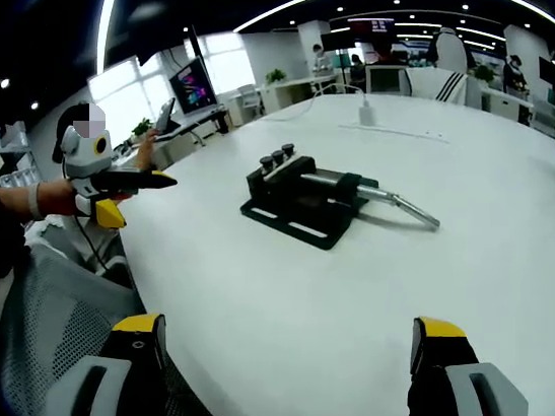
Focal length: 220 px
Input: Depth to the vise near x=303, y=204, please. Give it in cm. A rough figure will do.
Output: 24 cm
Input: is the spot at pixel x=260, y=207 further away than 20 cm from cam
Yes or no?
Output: Yes
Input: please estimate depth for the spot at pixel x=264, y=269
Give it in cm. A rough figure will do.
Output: 21 cm
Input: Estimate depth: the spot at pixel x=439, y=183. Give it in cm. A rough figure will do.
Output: 24 cm
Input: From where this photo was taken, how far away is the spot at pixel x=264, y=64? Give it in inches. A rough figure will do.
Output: 174 in
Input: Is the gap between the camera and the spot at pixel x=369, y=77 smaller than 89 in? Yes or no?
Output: Yes
